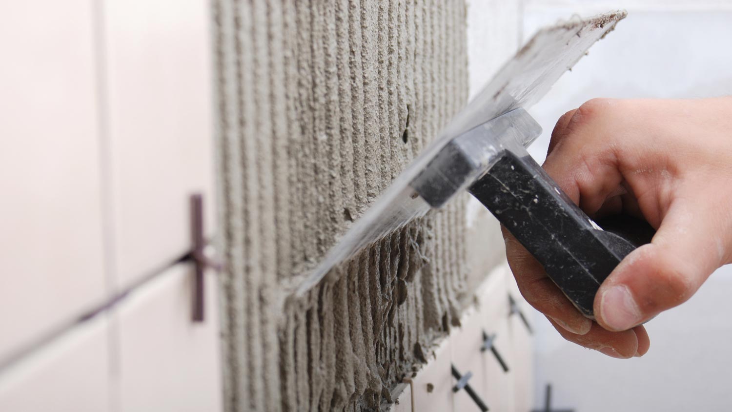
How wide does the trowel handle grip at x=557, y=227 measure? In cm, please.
3.1
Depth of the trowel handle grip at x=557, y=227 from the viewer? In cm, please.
43.6
